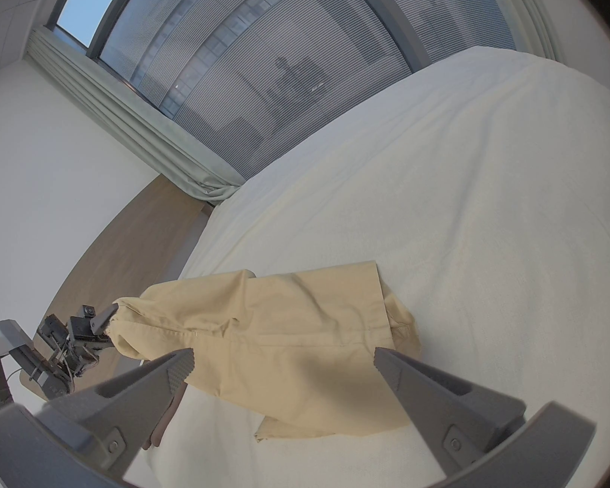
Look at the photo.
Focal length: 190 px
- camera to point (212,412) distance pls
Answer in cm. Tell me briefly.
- Around 26.0cm.
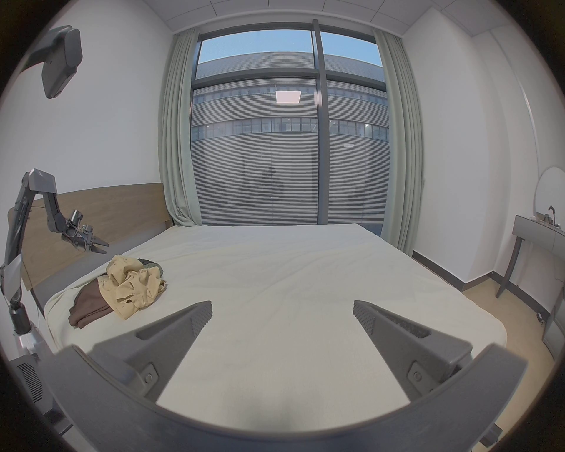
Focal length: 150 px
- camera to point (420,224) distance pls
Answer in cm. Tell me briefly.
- Around 130.5cm.
